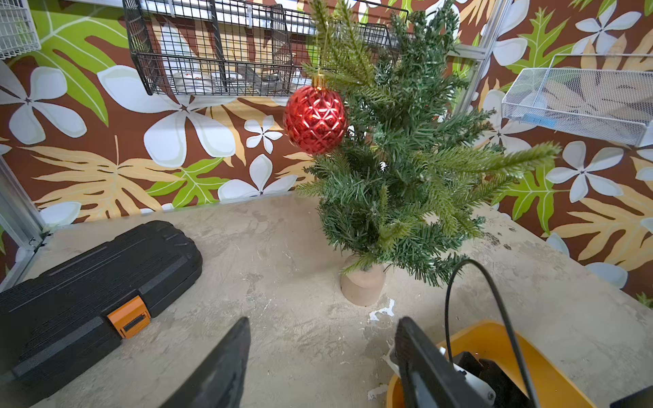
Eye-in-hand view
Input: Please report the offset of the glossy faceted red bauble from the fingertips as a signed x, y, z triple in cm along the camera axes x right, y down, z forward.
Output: (-0.9, -11.5, 9.0)
